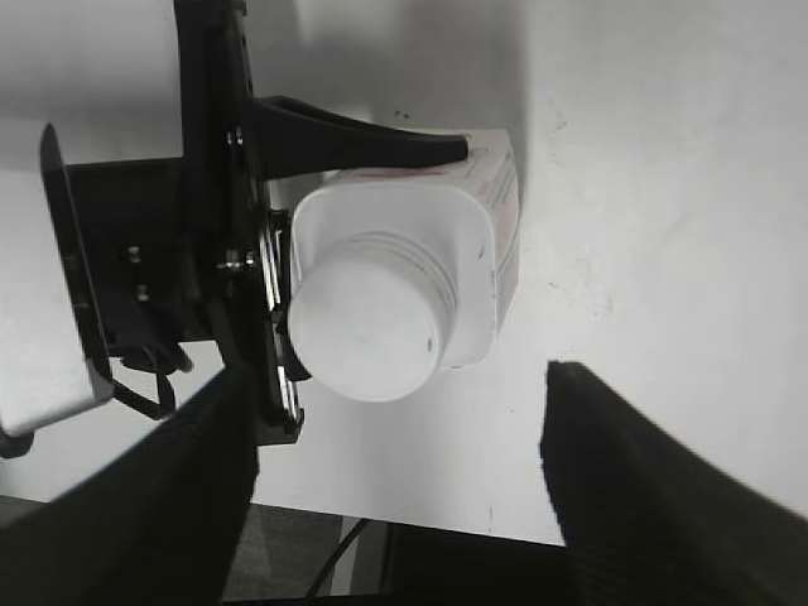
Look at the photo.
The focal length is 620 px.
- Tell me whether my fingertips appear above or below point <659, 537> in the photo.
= above
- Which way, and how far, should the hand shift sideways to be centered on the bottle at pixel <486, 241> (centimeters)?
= right 2.4
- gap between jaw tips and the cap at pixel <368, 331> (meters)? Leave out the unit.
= 0.033
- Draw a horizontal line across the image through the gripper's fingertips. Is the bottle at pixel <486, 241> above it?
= yes
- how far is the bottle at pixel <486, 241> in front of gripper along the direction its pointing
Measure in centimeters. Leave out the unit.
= 5.5
